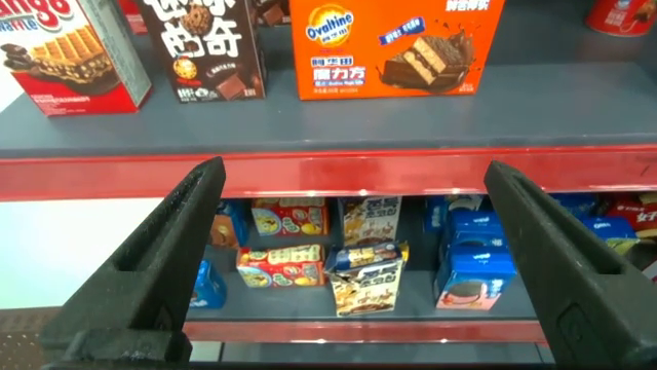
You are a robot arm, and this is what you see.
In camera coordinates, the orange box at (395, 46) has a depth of 29 centimeters.
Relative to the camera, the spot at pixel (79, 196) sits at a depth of 31 centimeters.
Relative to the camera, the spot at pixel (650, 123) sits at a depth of 29 centimeters.
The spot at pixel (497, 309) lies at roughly 63 centimeters from the camera.
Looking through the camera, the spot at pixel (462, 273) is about 52 centimeters away.
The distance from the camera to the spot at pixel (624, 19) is 38 centimeters.
